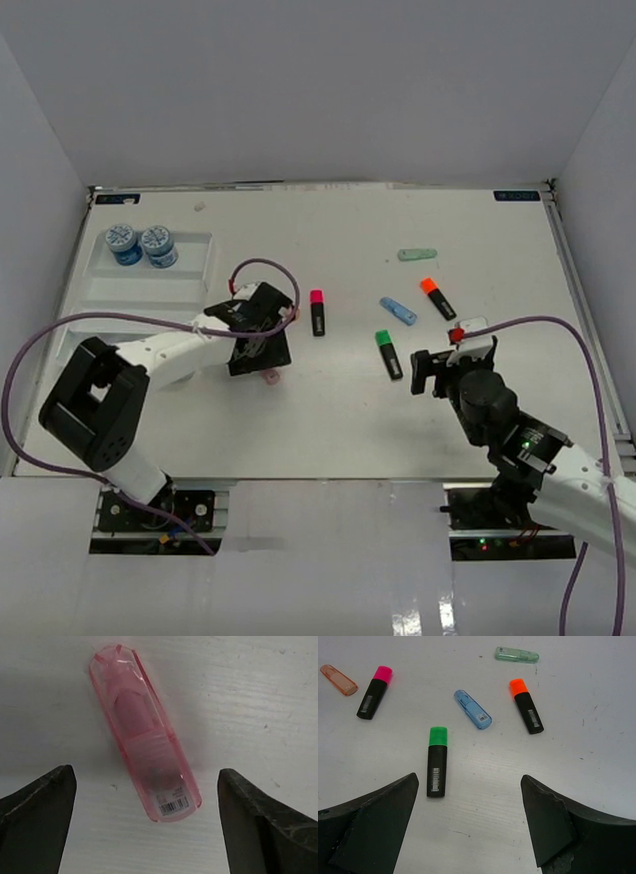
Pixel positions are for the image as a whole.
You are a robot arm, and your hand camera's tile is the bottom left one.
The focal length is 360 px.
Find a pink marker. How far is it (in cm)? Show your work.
Position in the image: (142, 734)
Edges: (117, 743), (169, 722)
Apparent size = sqrt((169 - 117)**2 + (743 - 722)**2) = 56 px
Physical size ~ 2.4 cm
Depth = focal length * physical size / apparent size = 360 * 2.4 / 56 = 15.4 cm
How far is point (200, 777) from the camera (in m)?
0.17
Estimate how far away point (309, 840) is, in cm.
7.3
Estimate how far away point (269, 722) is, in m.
0.16
